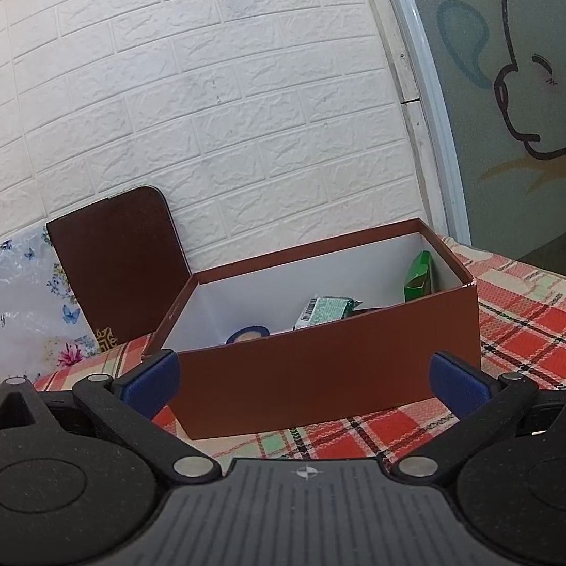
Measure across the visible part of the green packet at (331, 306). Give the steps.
Real span: about 6.3 cm
Edges: (299, 314), (356, 301)
Apparent span = sqrt((356 - 299)^2 + (314 - 301)^2) = 58 px
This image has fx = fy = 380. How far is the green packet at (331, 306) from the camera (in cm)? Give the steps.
Depth = focal length * real span / apparent span = 380 * 6.3 / 58 = 41.3 cm
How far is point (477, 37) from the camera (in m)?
0.71
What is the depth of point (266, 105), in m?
0.63
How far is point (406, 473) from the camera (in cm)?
5.3
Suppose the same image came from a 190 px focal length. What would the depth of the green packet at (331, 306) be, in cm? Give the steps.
Depth = focal length * real span / apparent span = 190 * 6.3 / 58 = 20.6 cm
